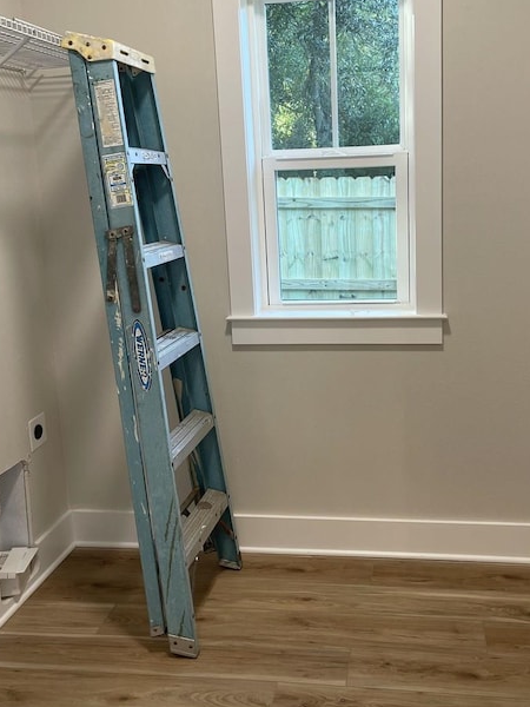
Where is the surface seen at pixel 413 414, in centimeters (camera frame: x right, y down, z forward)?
(53, 21, 245)

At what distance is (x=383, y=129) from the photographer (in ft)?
7.75

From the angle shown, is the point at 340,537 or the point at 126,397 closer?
the point at 126,397

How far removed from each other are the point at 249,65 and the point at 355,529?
1.70m

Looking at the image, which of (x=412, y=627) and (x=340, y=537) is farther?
(x=340, y=537)

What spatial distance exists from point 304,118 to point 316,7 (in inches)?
14.8

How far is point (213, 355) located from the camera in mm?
2542

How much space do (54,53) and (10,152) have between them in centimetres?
37

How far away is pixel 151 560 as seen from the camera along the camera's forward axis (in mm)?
2139

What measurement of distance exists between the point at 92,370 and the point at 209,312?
1.70 ft

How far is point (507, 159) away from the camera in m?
2.18

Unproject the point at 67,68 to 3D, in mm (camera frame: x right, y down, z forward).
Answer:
(-695, -1005, 2420)

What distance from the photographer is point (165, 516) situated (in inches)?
82.6

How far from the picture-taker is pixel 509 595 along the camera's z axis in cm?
229

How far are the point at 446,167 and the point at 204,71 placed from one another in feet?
2.90

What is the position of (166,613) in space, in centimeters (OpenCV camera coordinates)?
(-29, 77, 214)

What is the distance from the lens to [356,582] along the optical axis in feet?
7.96

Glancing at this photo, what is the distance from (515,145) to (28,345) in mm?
1812

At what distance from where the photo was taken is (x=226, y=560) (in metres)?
2.57

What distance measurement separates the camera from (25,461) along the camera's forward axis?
2509 millimetres
